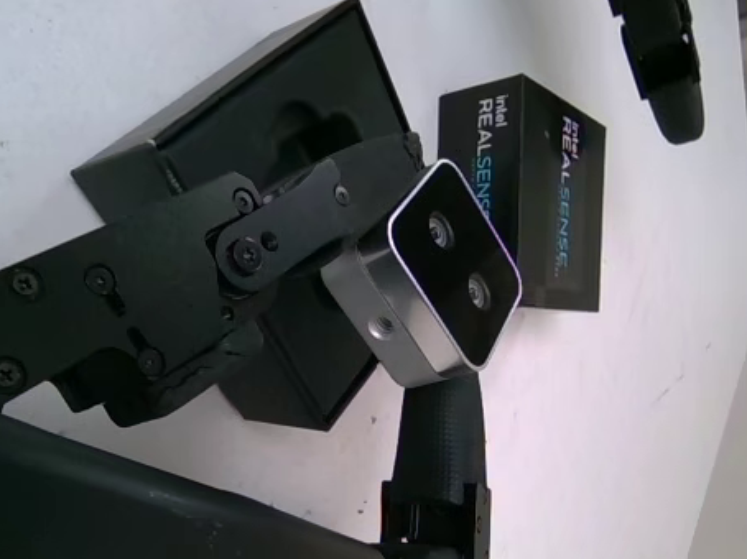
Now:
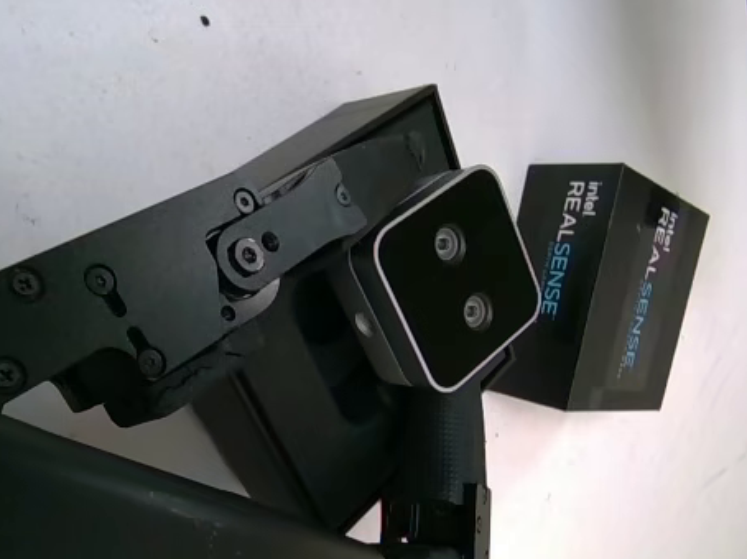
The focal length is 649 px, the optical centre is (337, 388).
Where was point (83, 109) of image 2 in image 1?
[33, 37]
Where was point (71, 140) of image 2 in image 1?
[26, 67]
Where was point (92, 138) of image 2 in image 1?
[46, 66]
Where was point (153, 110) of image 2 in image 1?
[98, 40]
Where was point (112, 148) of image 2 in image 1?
[65, 75]
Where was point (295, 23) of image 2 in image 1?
out of view
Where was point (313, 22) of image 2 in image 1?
out of view
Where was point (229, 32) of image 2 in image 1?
out of view
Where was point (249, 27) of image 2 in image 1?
out of view
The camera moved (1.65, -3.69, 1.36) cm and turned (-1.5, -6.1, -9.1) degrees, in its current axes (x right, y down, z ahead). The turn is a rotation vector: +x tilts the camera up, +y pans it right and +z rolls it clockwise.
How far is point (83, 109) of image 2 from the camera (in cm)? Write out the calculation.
Same point in image 1: (33, 37)
Lens distortion: small
Corrected for the turn = (33, 37) rotated by (1.5, 6.1, 9.1) degrees = (168, -9)
Disparity in y = -9 - 109 = -118 px
Pixels from centre = -9 - 388 = -397 px
Depth = (focal length × move down - pixels from centre × move ahead) / disparity = (649 × (-3.69) - (-397) × 1.36) / (-118) = (-2394.81 - (-539.92)) / (-118) = -1854.89 / (-118) = 15.7 cm
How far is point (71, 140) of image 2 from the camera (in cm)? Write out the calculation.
Same point in image 1: (26, 67)
Lens distortion: small
Corrected for the turn = (26, 67) rotated by (1.5, 6.1, 9.1) degrees = (157, 20)
Disparity in y = 20 - 140 = -120 px
Pixels from centre = 20 - 388 = -368 px
Depth = (focal length × move down - pixels from centre × move ahead) / disparity = (649 × (-3.69) - (-368) × 1.36) / (-120) = (-2394.81 - (-500.48)) / (-120) = -1894.33 / (-120) = 15.8 cm
